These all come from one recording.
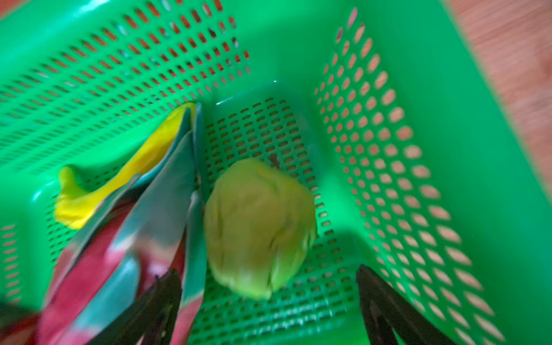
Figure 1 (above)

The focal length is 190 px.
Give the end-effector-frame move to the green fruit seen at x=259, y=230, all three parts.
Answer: left by 4 millimeters; up by 12 millimeters; forward by 17 millimeters
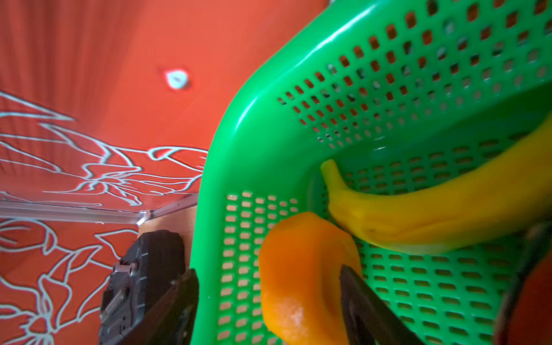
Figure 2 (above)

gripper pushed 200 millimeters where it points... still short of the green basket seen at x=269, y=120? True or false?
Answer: false
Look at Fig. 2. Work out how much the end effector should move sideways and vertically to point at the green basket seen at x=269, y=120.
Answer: right by 2 millimeters; up by 52 millimeters
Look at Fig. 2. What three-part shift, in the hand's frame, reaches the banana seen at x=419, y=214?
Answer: right by 79 millimeters; up by 21 millimeters; forward by 17 millimeters
